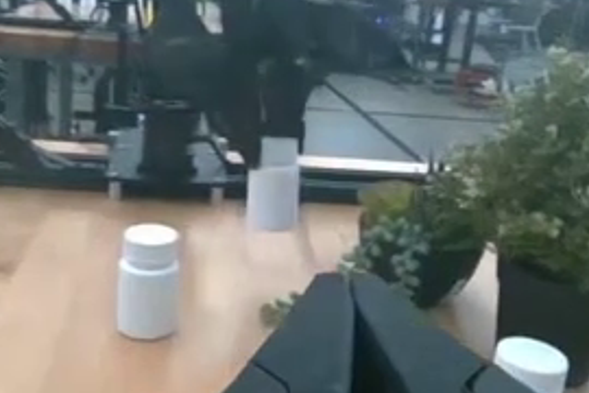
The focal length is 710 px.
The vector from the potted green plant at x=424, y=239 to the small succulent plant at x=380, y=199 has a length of 6cm.
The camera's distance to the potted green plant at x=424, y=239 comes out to 52cm.
